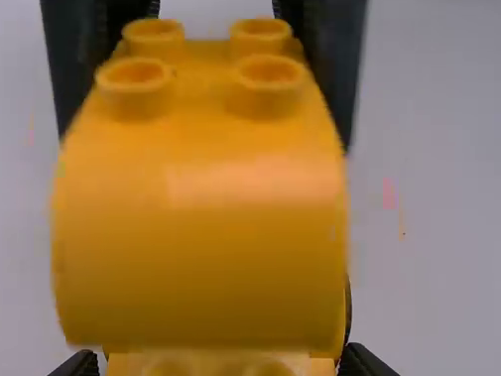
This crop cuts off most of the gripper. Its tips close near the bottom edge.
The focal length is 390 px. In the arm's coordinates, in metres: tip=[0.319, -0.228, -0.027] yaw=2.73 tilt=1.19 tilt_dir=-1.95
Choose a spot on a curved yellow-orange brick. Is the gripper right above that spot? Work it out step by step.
Curved yellow-orange brick: pixel (200, 226)
Going straight down, the gripper lands at: (218, 369)
Gap right in the image ≈ 0.003 m
Gap up in the image ≈ -0.010 m (measured in the arm's xy plane; from this camera angle, the point appears above the landing spot)
Image right, in the arm's axes = (cos(yaw), sin(yaw)) = (cos(2.73), sin(2.73)) = (-0.916, 0.400)
Image up, in the arm's axes = (-sin(yaw), cos(yaw)) = (-0.400, -0.916)
Move = gap right × image right + gap up × image up = 0.003 × (-0.916, 0.400) + (-0.010) × (-0.400, -0.916) = (0.001, 0.010) m
Target = tip + move = (0.319, -0.228) + (0.001, 0.010) = (0.320, -0.218) m
Length of the move = √(0.001² + 0.010²) = 0.010 m
Lined up (within 0.02 m)? 0.010 < 0.02, so yes
